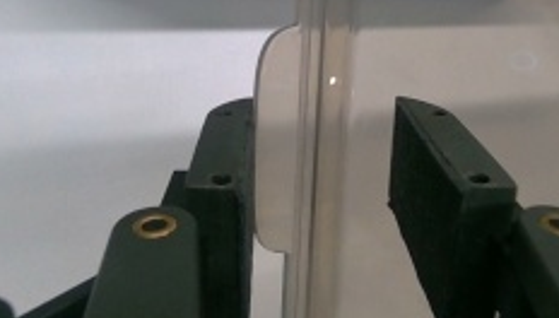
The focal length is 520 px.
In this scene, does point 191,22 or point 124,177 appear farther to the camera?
point 191,22

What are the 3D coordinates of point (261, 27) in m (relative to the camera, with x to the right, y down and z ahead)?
(-0.008, -0.056, 0.219)

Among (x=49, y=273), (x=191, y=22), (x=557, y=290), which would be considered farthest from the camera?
(x=191, y=22)

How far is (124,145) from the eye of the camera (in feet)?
0.548

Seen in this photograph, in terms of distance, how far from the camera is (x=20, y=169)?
0.150m

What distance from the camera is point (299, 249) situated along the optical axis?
9.2cm

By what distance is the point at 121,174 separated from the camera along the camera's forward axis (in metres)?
0.162

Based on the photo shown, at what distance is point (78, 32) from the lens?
0.592 feet

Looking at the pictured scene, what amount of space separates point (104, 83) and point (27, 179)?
43 millimetres

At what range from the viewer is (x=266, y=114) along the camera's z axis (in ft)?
0.330

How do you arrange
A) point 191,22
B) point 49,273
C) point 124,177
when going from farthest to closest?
point 191,22 → point 124,177 → point 49,273

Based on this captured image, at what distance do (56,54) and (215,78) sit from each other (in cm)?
5.7

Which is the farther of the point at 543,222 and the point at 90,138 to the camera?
the point at 90,138

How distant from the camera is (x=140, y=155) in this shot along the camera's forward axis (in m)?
0.168

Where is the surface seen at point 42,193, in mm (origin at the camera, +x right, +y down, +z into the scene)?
(-68, 10, 149)

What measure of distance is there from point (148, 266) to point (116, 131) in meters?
0.114

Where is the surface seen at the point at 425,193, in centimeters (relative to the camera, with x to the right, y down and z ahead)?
(2.4, 0.6, 8.7)

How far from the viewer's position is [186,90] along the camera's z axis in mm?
187

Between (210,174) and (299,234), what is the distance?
0.073 feet

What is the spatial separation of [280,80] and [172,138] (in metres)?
0.079

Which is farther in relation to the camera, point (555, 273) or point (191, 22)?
point (191, 22)

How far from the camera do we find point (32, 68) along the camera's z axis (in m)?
0.167
